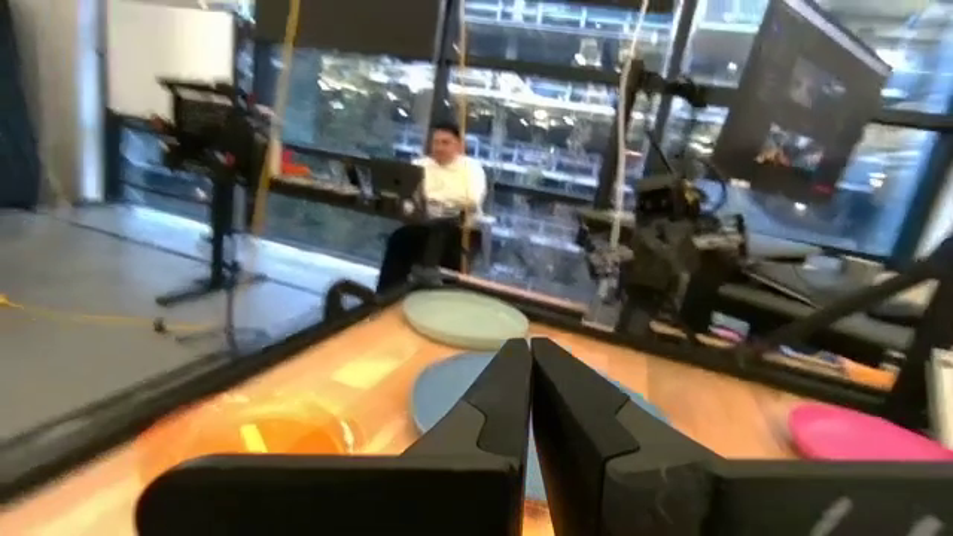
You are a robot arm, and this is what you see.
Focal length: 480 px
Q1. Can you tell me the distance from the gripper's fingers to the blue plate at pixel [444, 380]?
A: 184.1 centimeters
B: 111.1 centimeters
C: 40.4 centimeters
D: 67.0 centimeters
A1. C

